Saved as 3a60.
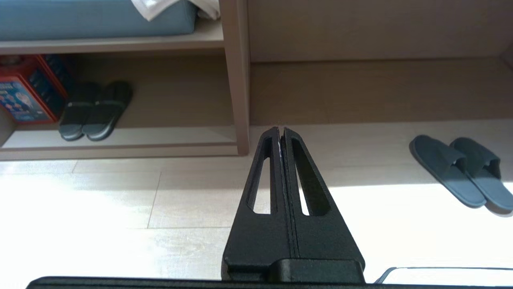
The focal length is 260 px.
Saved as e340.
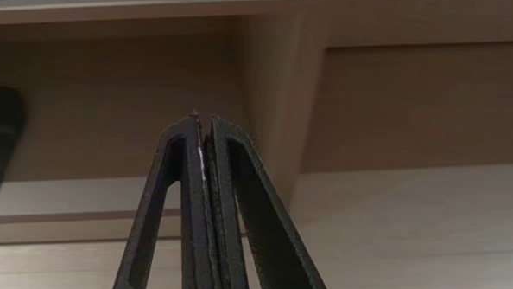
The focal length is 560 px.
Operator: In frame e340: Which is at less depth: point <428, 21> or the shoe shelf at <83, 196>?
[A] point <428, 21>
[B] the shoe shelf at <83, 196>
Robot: [B] the shoe shelf at <83, 196>
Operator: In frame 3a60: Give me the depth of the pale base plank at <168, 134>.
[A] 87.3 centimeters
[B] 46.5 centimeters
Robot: [A] 87.3 centimeters
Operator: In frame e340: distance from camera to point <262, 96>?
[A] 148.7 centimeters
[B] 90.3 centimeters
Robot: [B] 90.3 centimeters
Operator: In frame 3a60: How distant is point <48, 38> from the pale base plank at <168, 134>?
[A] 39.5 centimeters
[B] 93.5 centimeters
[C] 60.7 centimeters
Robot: [A] 39.5 centimeters
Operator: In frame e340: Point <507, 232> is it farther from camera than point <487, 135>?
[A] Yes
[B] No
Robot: [B] No
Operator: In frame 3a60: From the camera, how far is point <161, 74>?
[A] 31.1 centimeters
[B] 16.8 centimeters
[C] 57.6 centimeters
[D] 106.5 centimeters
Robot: [D] 106.5 centimeters
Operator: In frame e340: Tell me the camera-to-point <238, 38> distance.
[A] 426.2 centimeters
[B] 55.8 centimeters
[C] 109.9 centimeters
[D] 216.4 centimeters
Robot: [C] 109.9 centimeters
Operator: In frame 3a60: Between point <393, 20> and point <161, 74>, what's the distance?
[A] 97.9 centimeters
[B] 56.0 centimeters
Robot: [A] 97.9 centimeters
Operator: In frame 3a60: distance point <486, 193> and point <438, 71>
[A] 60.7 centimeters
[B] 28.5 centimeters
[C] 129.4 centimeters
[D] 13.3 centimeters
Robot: [A] 60.7 centimeters
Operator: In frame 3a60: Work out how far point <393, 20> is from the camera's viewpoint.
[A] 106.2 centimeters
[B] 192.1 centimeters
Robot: [A] 106.2 centimeters
